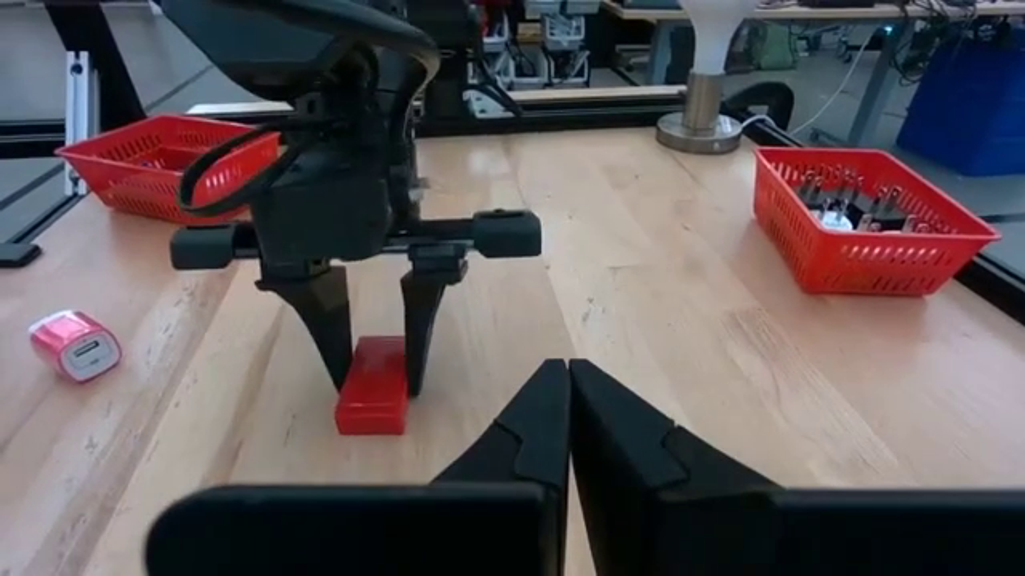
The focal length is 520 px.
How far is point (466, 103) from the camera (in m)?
0.638
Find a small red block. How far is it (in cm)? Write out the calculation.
Pixel: (375, 389)
Endpoints: (343, 385), (407, 385)
Apparent size = 407 - 343 = 64 px
Actual size: about 3.4 cm
Depth = focal length * actual size / apparent size = 520 * 3.4 / 64 = 27.6 cm
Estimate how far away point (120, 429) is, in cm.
27.3
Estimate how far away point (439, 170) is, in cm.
55.2
